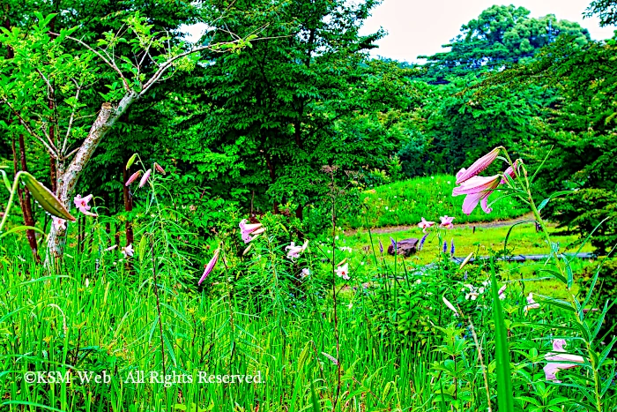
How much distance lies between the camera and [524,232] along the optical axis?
8.21 metres

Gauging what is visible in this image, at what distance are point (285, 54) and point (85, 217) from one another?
8.03 feet

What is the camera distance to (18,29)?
10.7ft

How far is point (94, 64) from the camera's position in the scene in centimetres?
429

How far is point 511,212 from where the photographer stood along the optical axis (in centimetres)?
992

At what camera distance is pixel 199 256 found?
414 centimetres

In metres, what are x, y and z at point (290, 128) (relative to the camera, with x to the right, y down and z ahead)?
(-0.18, -0.78, 4.62)

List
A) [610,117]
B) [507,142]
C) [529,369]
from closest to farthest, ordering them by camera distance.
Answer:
[529,369], [610,117], [507,142]

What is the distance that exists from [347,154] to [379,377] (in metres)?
2.50

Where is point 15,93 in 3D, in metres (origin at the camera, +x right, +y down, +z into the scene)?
(-2.09, -0.80, 3.27)

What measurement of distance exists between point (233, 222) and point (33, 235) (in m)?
1.99

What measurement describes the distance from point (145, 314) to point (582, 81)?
137 inches

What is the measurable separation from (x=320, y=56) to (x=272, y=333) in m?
2.94

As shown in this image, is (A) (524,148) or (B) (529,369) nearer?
(B) (529,369)

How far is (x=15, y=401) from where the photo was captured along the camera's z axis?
36.8 inches

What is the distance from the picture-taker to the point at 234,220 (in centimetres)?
370

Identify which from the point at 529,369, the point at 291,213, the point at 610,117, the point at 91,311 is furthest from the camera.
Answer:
the point at 291,213

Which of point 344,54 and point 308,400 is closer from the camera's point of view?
point 308,400

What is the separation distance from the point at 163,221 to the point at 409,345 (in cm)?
151

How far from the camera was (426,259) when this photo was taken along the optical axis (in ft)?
21.9

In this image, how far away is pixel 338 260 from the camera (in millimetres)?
4082

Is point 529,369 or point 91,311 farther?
point 91,311

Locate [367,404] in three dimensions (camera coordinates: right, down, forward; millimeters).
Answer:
(228, 759, 1755)
